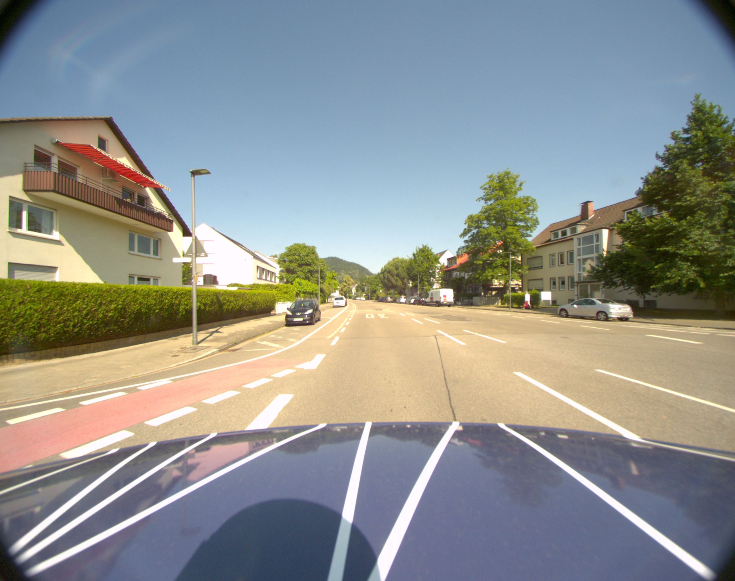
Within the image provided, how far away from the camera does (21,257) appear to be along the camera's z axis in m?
11.1

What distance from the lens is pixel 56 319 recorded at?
6205 millimetres

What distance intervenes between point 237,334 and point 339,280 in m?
54.1

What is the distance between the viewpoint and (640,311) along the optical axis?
857 inches

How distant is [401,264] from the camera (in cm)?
6402

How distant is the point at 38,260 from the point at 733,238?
116ft

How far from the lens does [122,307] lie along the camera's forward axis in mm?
7531

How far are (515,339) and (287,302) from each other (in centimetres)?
2427

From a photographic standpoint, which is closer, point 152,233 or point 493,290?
point 152,233

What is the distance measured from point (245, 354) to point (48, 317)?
440cm

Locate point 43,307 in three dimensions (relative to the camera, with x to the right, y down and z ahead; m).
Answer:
(-7.55, 0.33, 5.99)

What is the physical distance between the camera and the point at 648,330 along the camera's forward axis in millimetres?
11876

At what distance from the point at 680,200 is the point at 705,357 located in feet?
50.2

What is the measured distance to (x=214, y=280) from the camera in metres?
31.1

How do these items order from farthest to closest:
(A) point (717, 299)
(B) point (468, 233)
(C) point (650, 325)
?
(B) point (468, 233) → (A) point (717, 299) → (C) point (650, 325)

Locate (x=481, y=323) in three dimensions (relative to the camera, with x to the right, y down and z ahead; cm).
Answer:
(647, 174, 1480)

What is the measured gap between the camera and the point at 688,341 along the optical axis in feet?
29.0

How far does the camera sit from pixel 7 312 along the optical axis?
5.53 metres

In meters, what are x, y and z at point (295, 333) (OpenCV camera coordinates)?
(-3.46, 1.91, 12.21)

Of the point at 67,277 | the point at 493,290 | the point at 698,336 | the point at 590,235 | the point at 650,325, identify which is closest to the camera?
the point at 698,336

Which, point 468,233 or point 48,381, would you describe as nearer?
point 48,381

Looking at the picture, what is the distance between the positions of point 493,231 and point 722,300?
18.3 metres

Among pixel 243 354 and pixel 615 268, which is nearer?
pixel 243 354
